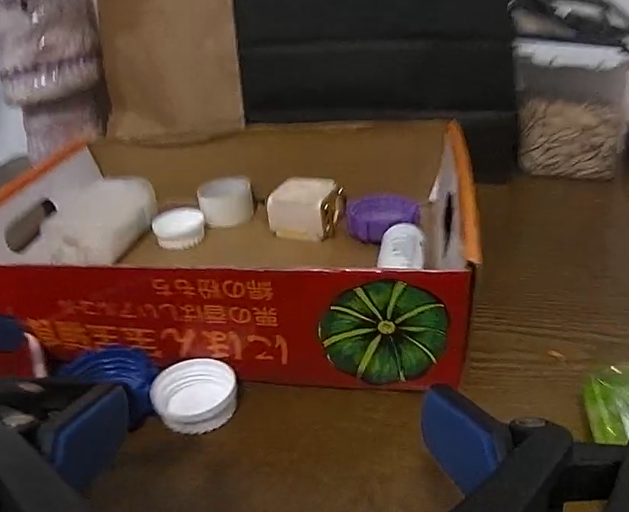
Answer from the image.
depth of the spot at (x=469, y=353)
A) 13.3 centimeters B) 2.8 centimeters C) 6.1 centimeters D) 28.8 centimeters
D
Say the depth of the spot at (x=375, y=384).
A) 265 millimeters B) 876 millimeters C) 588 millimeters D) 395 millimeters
A
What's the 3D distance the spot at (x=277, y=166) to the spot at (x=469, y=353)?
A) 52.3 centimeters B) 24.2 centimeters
B
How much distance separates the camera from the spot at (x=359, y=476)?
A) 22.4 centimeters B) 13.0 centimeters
A
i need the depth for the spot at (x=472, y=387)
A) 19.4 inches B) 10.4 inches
B
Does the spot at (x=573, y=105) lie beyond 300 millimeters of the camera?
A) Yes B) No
A
